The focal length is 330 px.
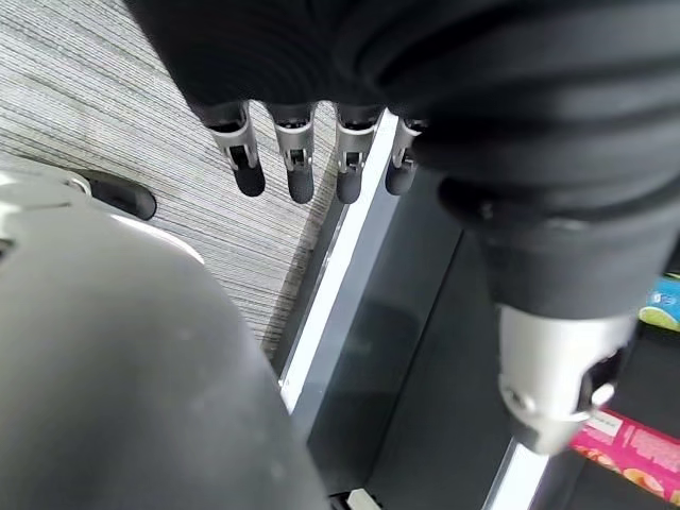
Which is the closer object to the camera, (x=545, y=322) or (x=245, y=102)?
(x=545, y=322)

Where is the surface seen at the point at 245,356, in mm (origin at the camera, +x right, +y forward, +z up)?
(-28, 94, -23)

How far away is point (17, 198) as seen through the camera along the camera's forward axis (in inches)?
5.69

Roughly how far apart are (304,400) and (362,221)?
1.130 ft

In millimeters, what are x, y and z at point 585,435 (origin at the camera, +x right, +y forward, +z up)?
(273, 376, -184)

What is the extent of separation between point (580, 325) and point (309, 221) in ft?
2.063

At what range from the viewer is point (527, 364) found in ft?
0.212

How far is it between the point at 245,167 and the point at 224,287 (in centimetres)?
50.0

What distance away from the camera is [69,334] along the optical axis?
80mm

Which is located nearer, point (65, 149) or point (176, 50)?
point (176, 50)

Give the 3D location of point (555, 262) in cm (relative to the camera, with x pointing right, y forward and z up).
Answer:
(3.3, 5.2, 0.2)

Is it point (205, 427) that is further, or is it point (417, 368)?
point (417, 368)

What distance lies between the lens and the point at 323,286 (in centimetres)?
59.8

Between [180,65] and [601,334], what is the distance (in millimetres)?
98

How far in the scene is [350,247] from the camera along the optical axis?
1.909ft

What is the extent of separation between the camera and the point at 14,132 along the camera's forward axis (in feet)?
1.388

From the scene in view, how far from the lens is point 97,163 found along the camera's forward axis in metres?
0.474

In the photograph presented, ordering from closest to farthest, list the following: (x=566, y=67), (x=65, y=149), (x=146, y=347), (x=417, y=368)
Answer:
(x=566, y=67)
(x=146, y=347)
(x=65, y=149)
(x=417, y=368)

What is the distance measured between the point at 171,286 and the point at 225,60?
0.215 feet

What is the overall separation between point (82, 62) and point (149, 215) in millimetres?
210

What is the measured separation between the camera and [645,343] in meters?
0.478

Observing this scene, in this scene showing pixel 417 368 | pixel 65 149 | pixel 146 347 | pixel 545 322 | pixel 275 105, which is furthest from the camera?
pixel 417 368

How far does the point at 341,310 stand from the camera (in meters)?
0.602
